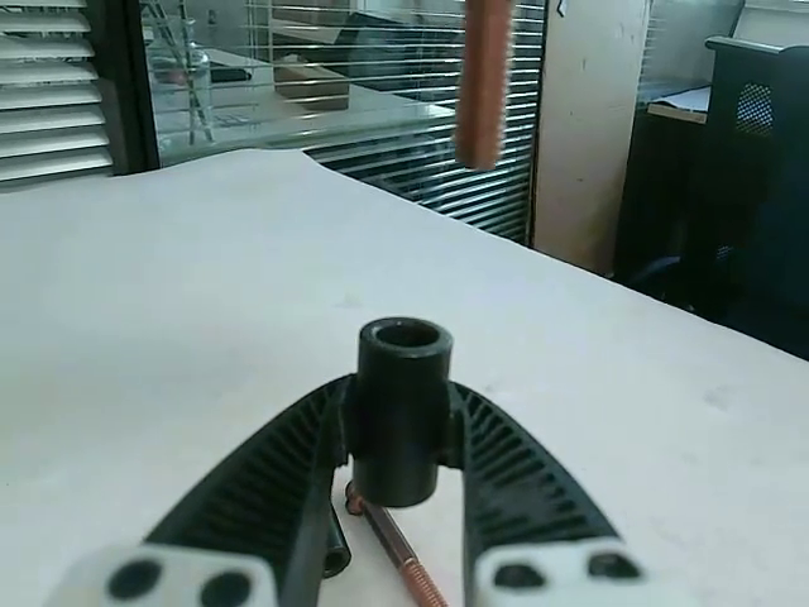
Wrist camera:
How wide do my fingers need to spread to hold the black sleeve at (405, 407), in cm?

2.3 centimetres

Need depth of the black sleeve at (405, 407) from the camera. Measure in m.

0.120 metres

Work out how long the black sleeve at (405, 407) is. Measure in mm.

43 millimetres

